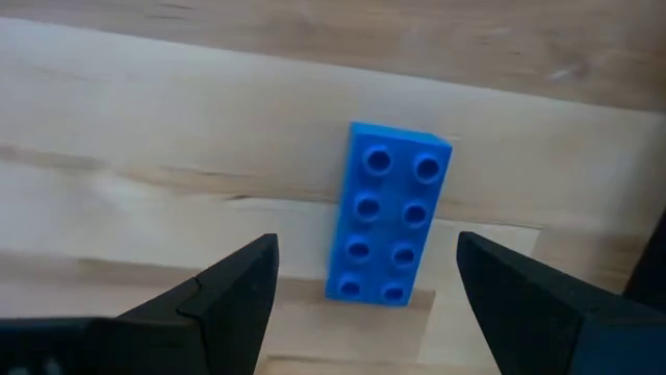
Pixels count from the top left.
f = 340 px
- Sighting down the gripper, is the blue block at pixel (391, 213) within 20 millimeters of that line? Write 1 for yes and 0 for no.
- 1
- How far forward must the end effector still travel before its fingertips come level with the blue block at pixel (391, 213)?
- 21 millimeters
